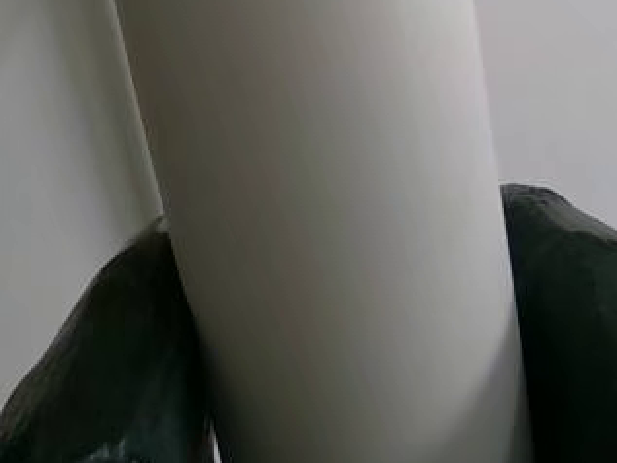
Input: How far is point column 176, row 156 from where the picture was taken (centimetres)?
Output: Around 6.9 centimeters
Input: How far is the leg @ column 320, row 183 from where the picture was taken (centimetres)?
Output: Around 6.3 centimeters
Input: How far is point column 415, row 193 from where the picture was taken (centimetres)?
Output: Around 6.5 centimeters
Input: How far is point column 442, row 456 from where the picture was taken (centimetres)?
Output: Around 6.9 centimeters
